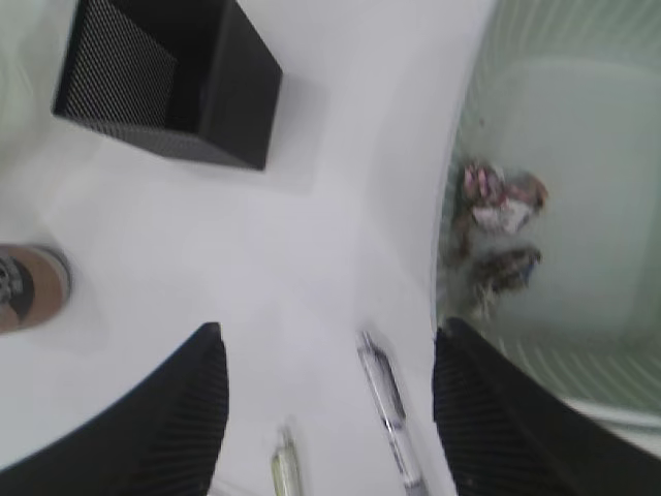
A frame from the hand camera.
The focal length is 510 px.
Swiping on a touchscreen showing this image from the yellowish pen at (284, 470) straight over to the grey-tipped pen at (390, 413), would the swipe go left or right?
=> Right
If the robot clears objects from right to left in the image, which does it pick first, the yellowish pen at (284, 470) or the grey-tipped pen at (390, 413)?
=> The grey-tipped pen
